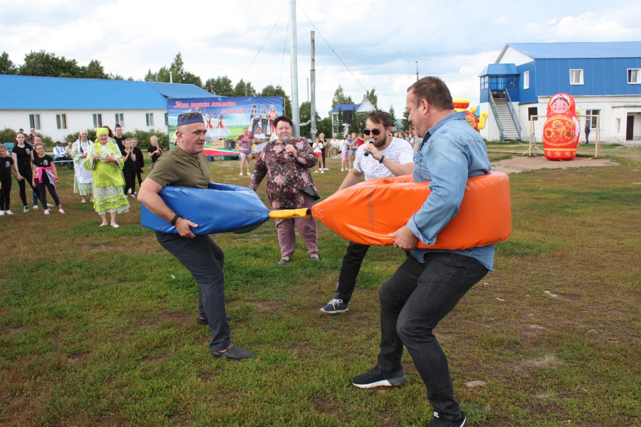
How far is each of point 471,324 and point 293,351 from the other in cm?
176

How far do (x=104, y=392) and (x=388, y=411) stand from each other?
6.78ft

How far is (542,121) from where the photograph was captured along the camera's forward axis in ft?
135

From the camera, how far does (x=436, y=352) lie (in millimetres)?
2824

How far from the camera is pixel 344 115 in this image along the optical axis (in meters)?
28.2

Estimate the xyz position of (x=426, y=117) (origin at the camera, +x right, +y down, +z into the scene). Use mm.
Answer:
(634, -576, 2877)

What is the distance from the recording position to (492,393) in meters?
3.41

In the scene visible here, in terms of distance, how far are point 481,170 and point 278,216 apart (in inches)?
64.6

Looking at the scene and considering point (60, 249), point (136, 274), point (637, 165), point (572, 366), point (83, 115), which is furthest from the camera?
point (83, 115)

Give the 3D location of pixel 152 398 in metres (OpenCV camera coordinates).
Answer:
(-1.21, 1.33, 3.44)

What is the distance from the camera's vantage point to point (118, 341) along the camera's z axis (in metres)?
4.40

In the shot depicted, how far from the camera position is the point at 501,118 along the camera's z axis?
44.0m

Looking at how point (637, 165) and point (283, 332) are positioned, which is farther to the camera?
point (637, 165)

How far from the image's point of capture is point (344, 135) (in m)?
52.0

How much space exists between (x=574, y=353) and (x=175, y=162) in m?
3.61

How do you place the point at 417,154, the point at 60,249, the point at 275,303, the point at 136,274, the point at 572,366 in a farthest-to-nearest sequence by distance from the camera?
the point at 60,249 → the point at 136,274 → the point at 275,303 → the point at 572,366 → the point at 417,154

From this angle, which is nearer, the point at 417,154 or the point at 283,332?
the point at 417,154

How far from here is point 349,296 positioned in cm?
501

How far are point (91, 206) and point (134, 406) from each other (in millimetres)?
10636

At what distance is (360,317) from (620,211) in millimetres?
8018

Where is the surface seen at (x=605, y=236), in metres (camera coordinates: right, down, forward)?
(4.75, 0.38, 7.98)

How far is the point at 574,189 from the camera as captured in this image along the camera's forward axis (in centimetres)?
1382

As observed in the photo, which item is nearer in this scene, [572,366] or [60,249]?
[572,366]
